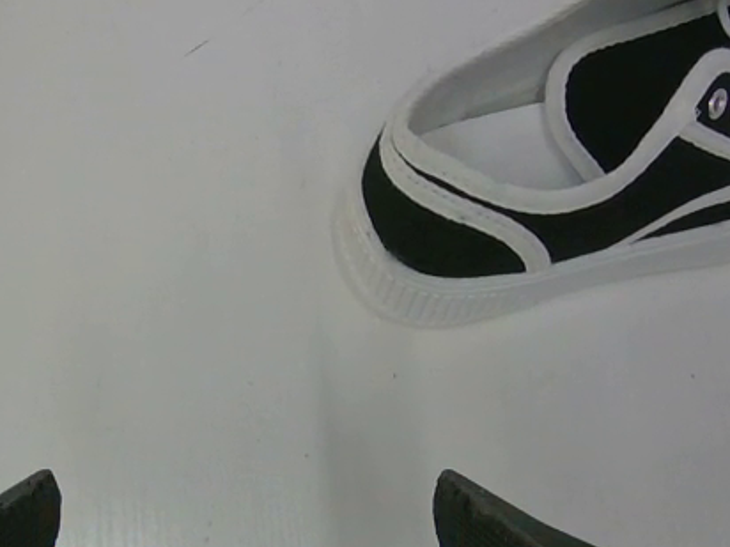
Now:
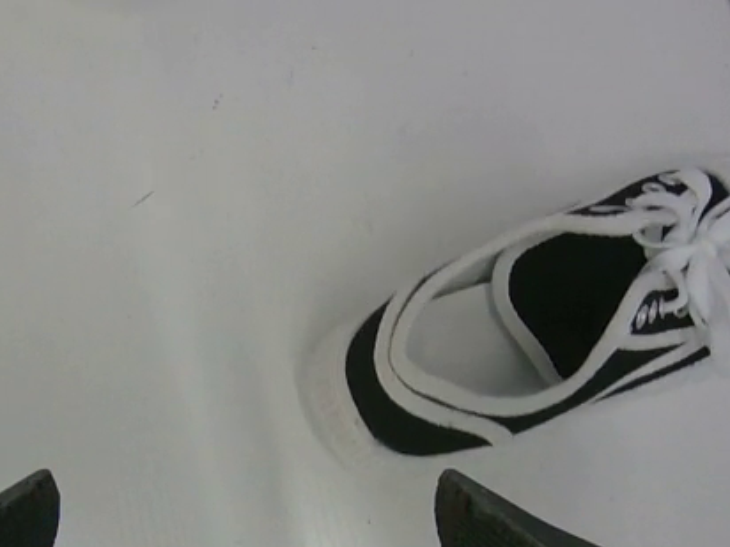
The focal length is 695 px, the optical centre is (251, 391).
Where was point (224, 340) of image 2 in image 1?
[260, 181]
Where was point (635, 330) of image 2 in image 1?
[706, 118]
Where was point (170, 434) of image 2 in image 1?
[195, 270]
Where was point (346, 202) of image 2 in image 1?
[405, 47]
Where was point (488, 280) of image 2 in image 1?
[542, 98]
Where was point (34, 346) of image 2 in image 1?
[76, 182]
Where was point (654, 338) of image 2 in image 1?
out of view
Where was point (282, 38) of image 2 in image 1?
out of view
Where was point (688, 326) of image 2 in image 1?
out of view
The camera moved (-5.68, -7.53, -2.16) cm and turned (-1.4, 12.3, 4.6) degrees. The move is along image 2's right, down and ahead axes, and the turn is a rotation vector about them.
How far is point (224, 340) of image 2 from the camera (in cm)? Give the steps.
Match in image 1: (260, 181)
Lens distortion: small
Corrected for the turn = (260, 181) rotated by (1.4, -12.3, -4.6) degrees = (90, 163)
Shift in y = 163 - 340 = -177 px
Pixels from centre = 163 - 391 = -228 px
Depth = (focal length * move down - pixels from centre * move ahead) / shift = (695 * (-7.53) - (-228) * (-2.16)) / (-177) = (-5233.35 - 492.48) / (-177) = -5725.83 / (-177) = 32.3 cm
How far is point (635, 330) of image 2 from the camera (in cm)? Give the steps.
Match in image 1: (706, 118)
Lens distortion: small
Corrected for the turn = (706, 118) rotated by (1.4, -12.3, -4.6) degrees = (499, 100)
Shift in y = 100 - 330 = -230 px
Pixels from centre = 100 - 391 = -291 px
Depth = (focal length * move down - pixels from centre * move ahead) / shift = (695 * (-7.53) - (-291) * (-2.16)) / (-230) = (-5233.35 - 628.56) / (-230) = -5861.91 / (-230) = 25.5 cm
